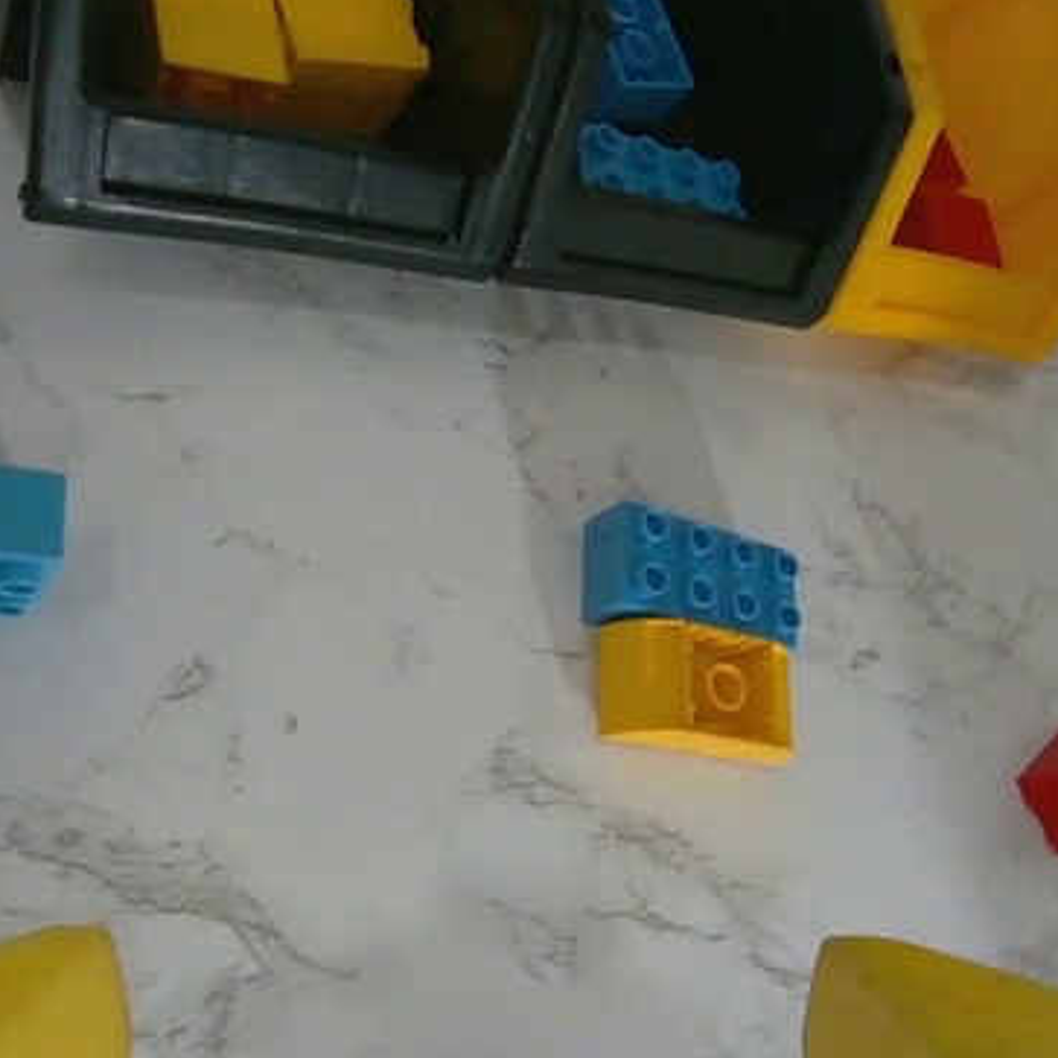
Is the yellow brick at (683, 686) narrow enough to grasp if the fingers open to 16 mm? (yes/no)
no
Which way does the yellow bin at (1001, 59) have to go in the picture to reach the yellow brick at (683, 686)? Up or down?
down
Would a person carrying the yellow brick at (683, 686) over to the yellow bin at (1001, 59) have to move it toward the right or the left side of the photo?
right
